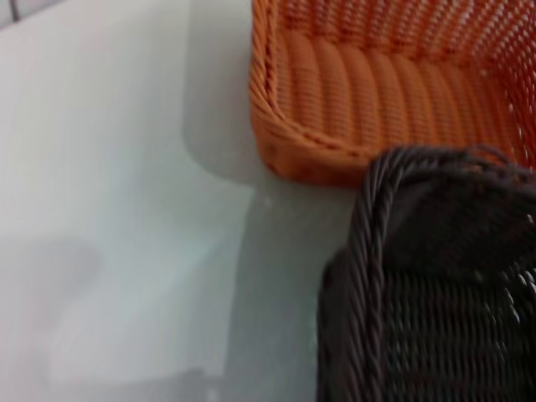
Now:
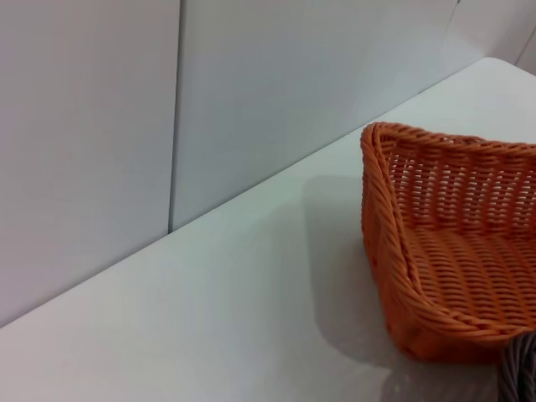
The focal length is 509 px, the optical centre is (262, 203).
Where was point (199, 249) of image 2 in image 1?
[53, 43]
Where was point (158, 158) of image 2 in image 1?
out of view
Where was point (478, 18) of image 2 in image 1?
out of view
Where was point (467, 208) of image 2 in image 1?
[375, 20]
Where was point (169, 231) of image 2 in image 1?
[15, 18]
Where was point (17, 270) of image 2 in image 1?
out of view
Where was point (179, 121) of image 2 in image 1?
out of view
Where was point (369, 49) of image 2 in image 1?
out of view
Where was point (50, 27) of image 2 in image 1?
out of view
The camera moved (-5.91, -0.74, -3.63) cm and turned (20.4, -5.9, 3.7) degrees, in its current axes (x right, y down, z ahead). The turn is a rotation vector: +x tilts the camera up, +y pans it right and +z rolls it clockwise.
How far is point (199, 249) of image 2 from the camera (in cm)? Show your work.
In image 1: (53, 43)
Lens distortion: small
Without the rotation = (53, 43) rotated by (-20.4, 5.9, -3.7) degrees = (116, 243)
Parallax in x = 116 - 199 = -83 px
Pixels from centre = 116 - 262 = -146 px
Depth = (focal length * move right - pixels from centre * move ahead) / parallax = (509 * (-5.91) - (-146) * (-3.63)) / (-83) = (-3008.19 - 529.98) / (-83) = -3538.17 / (-83) = 42.6 cm
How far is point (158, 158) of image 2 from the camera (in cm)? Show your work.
In image 1: out of view, so can't triangulate
Depth by eye: about 36.3 cm
